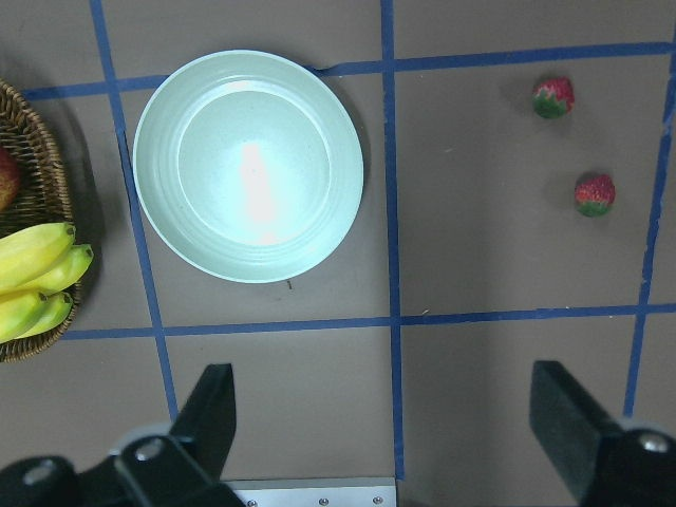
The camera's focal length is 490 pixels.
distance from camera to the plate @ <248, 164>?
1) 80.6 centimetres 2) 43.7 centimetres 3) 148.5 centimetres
2)
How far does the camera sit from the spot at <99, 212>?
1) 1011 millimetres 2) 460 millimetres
2)
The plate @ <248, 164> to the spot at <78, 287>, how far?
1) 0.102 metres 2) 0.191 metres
2)
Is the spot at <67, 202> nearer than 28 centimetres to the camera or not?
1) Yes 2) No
2)
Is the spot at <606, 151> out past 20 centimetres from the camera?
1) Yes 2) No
1)
